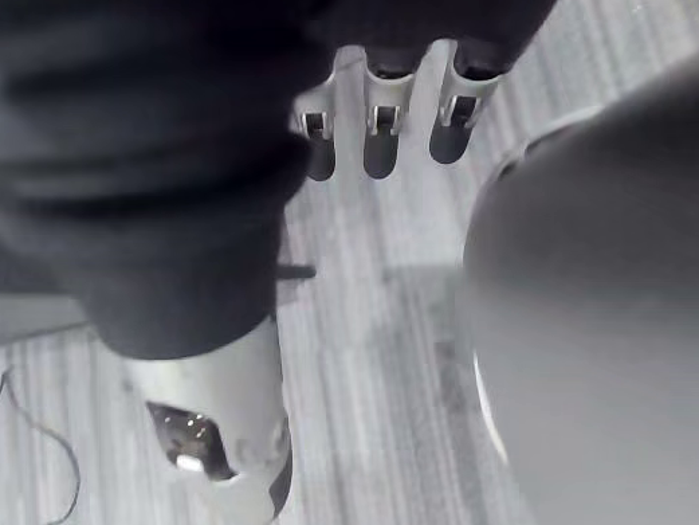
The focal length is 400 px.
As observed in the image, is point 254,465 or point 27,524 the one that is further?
point 27,524

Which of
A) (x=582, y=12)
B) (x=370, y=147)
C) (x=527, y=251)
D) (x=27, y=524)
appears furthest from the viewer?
(x=27, y=524)

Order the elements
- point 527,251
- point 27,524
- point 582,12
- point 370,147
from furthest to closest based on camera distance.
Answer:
point 27,524, point 582,12, point 370,147, point 527,251

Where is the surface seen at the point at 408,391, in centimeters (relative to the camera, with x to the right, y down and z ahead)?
(9.2, 20.3, 64.6)

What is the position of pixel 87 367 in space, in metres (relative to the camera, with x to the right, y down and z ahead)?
(-0.660, 0.264, 0.965)

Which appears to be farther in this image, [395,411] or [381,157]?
[395,411]

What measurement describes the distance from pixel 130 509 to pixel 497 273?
3.407 feet

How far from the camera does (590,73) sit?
1.974 ft

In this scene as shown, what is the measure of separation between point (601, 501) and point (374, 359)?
21.16 inches

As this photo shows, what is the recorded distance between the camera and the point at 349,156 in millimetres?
741

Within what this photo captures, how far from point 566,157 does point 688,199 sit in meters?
0.033

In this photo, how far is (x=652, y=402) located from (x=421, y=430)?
551mm

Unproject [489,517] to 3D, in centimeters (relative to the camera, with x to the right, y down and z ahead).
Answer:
(19.5, 35.8, 57.9)

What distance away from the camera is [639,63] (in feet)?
1.902

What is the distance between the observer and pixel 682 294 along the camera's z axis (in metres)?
0.118

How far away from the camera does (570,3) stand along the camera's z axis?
2.053 feet

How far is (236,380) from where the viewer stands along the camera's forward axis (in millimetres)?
59

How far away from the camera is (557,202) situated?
0.395ft

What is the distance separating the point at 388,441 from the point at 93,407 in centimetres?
75.2

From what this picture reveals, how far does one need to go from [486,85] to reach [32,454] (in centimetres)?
138.5

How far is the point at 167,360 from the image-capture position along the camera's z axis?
53mm

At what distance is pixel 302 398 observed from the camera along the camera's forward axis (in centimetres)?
71.6

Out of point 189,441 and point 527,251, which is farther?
point 527,251
